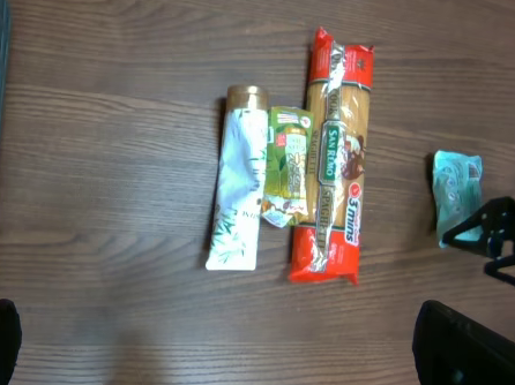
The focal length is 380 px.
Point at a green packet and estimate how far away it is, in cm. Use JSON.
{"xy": [284, 210], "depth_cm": 42.7}
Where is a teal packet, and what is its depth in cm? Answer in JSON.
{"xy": [456, 168], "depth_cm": 50.4}
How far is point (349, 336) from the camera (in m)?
0.477
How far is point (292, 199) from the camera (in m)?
0.426
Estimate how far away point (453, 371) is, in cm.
7.6
